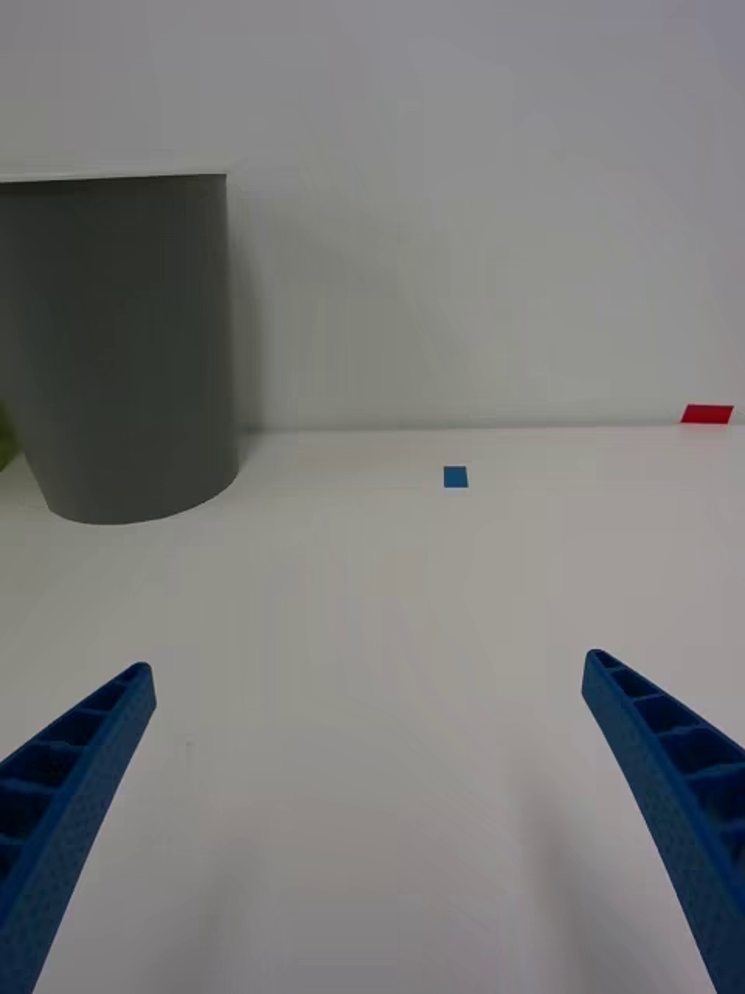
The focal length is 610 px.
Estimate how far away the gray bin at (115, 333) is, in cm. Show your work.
Physical size ≈ 22.6 cm
Edge pixels: (108, 179), (123, 522)
Size in pixels = √((123 − 108)² + (522 − 179)²) = 343 px
Distance from the camera = focal length × physical size / size in pixels = 610 × 22.6 / 343 = 40.2 cm
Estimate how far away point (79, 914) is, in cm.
20.6
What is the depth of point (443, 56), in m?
0.453
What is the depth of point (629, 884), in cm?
20.8
